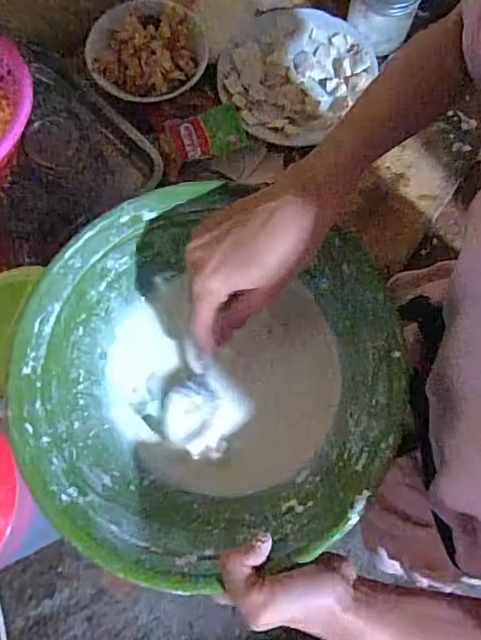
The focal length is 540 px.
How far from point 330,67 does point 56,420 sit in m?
0.597

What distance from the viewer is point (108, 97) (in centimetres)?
66.8

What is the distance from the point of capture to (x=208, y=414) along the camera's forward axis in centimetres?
40.9

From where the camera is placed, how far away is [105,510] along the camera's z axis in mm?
356

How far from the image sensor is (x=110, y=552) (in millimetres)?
332

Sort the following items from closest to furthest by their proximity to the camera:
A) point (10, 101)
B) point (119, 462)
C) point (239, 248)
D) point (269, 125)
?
point (239, 248)
point (119, 462)
point (10, 101)
point (269, 125)

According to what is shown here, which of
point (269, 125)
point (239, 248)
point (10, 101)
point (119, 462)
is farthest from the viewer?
point (269, 125)

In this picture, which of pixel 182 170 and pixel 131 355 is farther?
pixel 182 170

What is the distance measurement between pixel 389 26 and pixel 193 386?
0.573m

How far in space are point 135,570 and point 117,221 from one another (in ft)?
0.694

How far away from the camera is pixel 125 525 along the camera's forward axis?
354 millimetres

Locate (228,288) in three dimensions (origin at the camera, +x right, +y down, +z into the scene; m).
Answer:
(-0.005, -0.023, 0.327)

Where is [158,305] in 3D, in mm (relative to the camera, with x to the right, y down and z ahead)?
(-62, -17, 430)

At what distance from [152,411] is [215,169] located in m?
0.378

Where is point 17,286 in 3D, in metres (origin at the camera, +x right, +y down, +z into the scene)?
(-0.183, -0.035, 0.466)

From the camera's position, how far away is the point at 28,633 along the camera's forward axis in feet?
4.424

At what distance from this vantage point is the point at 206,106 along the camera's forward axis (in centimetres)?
67.1

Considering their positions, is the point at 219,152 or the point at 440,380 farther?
the point at 219,152

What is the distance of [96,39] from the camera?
2.223 ft

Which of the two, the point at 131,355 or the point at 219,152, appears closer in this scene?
the point at 131,355

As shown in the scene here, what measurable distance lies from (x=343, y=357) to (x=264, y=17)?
54.1 cm

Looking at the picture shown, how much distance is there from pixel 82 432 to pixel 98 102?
452 millimetres

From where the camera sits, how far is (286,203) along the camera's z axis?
314 millimetres
